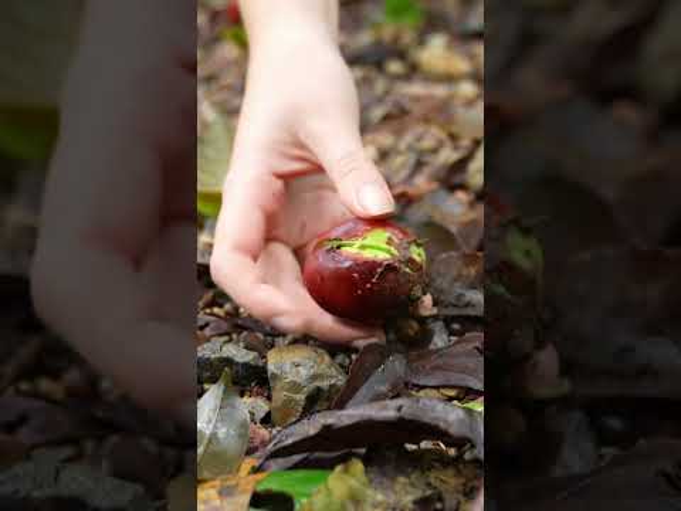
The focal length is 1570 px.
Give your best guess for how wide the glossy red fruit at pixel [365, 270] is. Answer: ~0.061 meters
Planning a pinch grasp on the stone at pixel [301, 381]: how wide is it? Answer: ~0.039 meters
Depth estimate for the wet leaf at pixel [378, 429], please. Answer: ~0.757 meters
